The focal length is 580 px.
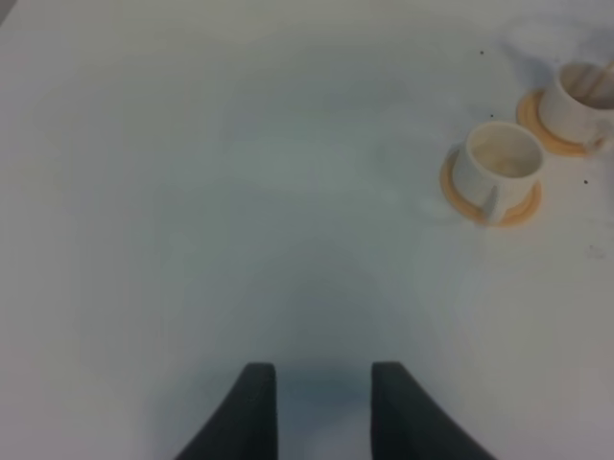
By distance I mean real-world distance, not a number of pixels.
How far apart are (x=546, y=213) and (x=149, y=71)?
0.915ft

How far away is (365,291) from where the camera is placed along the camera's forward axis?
0.323 m

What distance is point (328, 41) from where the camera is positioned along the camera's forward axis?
1.427 ft

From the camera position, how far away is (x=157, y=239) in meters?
0.334

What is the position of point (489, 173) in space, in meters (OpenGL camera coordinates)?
(0.102, 0.030, -0.327)

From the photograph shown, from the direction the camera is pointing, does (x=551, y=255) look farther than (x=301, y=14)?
No

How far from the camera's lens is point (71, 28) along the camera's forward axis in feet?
1.407

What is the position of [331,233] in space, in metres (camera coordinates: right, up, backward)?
(0.015, -0.004, -0.342)

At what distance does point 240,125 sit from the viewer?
0.384 m

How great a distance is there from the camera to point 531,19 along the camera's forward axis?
463mm

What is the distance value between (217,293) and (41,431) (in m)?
0.105

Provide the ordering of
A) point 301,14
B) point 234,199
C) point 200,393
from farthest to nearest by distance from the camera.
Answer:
point 301,14 > point 234,199 > point 200,393

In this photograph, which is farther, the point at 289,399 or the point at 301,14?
the point at 301,14

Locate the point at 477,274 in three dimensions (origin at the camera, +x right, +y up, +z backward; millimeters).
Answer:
(97, -27, -333)

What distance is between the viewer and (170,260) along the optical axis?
0.327m

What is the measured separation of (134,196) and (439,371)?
200 mm

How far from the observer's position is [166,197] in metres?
0.350

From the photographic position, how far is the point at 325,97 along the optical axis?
0.403 meters

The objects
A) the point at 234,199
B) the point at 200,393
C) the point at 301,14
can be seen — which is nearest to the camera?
the point at 200,393

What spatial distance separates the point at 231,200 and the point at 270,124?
6.7cm

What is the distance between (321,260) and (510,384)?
118mm

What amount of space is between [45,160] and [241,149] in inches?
4.70
